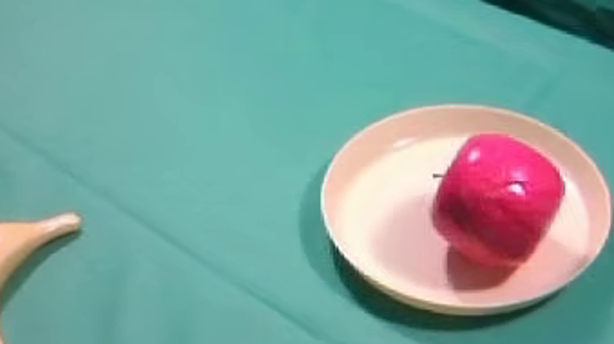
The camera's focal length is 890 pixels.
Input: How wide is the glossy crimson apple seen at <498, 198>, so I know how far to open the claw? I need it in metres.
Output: roughly 0.07 metres
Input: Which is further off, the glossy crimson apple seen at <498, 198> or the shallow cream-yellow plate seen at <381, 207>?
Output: It's the shallow cream-yellow plate.
